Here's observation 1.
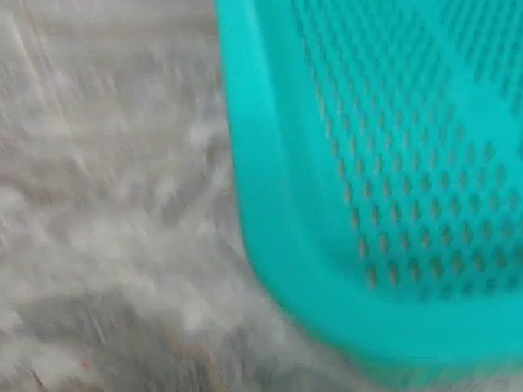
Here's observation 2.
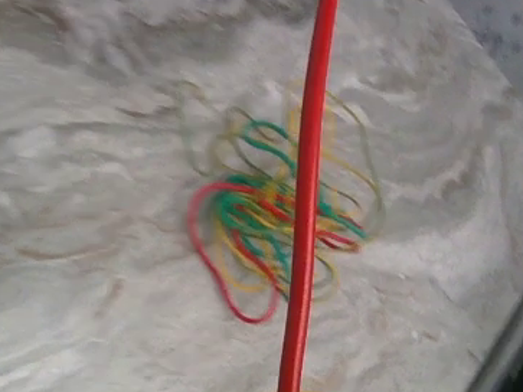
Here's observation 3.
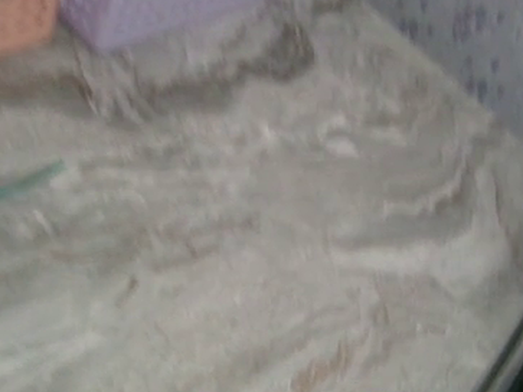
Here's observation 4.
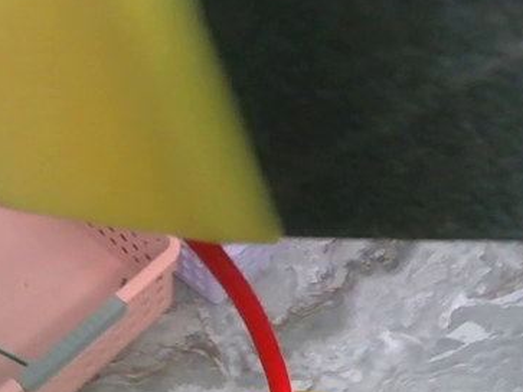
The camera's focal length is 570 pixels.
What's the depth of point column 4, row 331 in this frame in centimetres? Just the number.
44.5
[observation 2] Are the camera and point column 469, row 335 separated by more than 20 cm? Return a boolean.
True
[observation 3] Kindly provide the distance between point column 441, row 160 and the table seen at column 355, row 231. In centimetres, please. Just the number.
15.3
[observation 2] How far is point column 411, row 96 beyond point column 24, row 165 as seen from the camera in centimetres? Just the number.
18.7
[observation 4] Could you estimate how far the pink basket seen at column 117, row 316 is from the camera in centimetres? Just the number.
37.6
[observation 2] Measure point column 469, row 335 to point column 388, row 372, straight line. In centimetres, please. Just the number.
8.7
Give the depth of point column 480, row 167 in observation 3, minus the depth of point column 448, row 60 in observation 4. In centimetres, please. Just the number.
52.0
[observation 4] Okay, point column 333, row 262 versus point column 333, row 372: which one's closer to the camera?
point column 333, row 372
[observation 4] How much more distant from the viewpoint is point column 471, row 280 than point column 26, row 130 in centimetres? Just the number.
45.9
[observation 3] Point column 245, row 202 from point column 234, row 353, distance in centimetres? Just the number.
11.8
